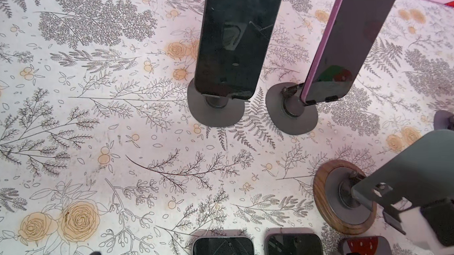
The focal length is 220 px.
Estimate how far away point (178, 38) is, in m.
0.344
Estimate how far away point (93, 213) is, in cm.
24.5
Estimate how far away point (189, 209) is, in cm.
26.5
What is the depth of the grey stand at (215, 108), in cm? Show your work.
Actual span ≈ 7.9 cm
Endpoints: (187, 97), (240, 119)
Span in pixels = √((240 − 187)² + (119 − 97)²) = 57 px
Depth = focal length × actual span ÷ span in pixels = 220 × 7.9 ÷ 57 = 30.5 cm
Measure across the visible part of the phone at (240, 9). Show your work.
Actual span ≈ 7.0 cm
Endpoints: (205, 4), (276, 15)
Span in pixels = √((276 − 205)² + (15 − 4)²) = 72 px
